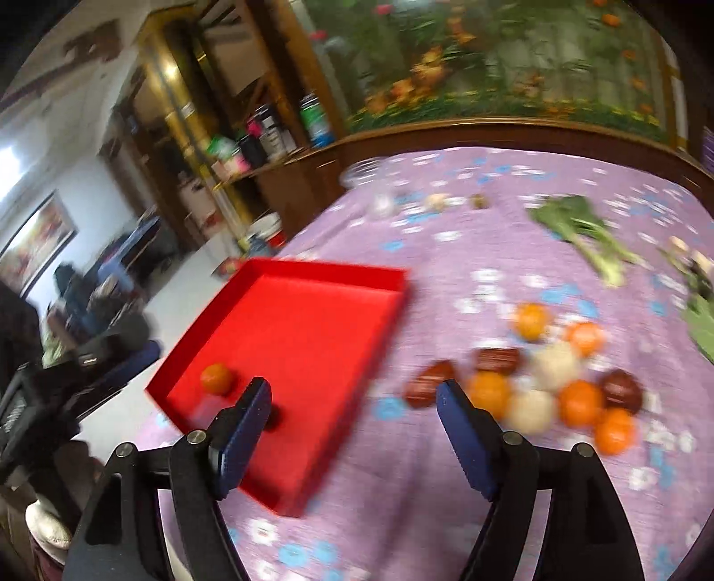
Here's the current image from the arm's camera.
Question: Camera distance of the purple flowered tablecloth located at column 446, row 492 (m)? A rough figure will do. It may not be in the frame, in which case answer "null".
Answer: 0.14 metres

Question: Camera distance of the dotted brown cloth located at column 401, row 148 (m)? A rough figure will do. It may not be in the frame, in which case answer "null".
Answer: null

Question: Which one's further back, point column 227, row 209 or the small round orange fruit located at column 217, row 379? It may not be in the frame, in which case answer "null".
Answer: point column 227, row 209

